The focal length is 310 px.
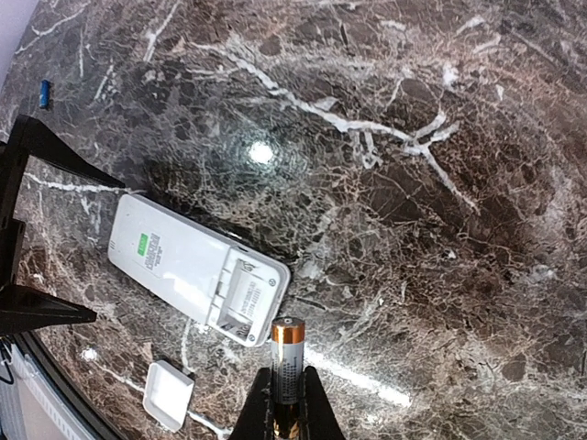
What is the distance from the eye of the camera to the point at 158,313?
0.707ft

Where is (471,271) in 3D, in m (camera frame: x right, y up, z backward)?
(0.097, -0.027, -0.143)

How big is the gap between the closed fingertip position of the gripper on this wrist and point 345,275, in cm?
8.4

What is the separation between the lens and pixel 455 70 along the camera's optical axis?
146 mm

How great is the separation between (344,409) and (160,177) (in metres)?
0.20

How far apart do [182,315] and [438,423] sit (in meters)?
0.18

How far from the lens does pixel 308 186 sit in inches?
6.94

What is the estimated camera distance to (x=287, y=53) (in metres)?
0.18

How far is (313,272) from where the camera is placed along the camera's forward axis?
0.571 ft

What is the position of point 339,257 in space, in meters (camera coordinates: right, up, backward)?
(0.030, -0.020, -0.169)

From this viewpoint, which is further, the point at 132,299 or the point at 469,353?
the point at 132,299

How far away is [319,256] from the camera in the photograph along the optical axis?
0.17 meters

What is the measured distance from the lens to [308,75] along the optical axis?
0.18 metres

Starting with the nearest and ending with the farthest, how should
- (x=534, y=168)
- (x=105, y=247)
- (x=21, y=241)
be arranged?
1. (x=534, y=168)
2. (x=21, y=241)
3. (x=105, y=247)

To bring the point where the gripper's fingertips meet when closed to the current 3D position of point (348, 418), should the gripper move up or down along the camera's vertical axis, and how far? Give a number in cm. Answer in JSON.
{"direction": "down", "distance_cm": 6.8}

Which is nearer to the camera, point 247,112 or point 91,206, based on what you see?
point 247,112

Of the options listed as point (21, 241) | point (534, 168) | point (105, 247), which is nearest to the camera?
point (534, 168)

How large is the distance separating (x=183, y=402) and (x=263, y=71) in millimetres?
245

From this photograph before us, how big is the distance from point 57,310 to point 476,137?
0.919 ft

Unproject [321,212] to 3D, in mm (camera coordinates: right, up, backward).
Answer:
(20, 5, -173)

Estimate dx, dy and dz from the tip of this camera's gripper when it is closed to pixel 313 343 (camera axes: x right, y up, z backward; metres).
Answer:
(0.016, -0.019, -0.079)

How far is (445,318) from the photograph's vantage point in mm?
147

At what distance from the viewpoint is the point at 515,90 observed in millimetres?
133

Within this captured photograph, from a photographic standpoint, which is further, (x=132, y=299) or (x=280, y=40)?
(x=132, y=299)

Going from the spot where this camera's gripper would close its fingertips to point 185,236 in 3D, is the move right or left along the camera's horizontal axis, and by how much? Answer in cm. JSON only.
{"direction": "left", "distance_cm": 6.1}

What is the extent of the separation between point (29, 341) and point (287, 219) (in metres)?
0.41

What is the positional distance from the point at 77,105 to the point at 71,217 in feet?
0.39
